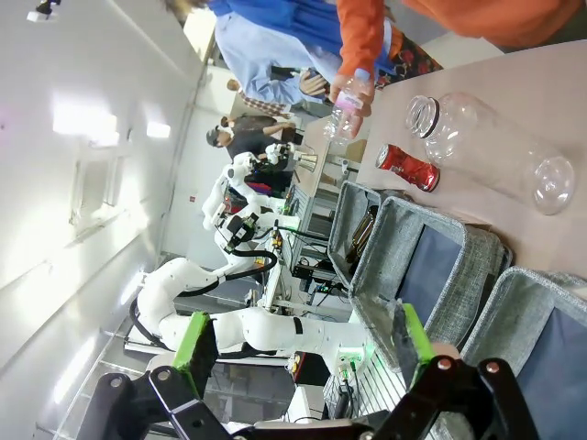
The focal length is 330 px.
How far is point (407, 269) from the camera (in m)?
0.644
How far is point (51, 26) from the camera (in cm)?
167.0
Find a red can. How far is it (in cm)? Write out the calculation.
Location: (408, 167)
Endpoints: (402, 179), (414, 156)
Apparent size = √((414 − 402)² + (179 − 156)²) = 26 px
Physical size ≈ 5.1 cm
Distance from the camera = focal length × physical size ÷ apparent size = 330 × 5.1 ÷ 26 = 64.7 cm
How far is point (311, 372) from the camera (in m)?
2.388
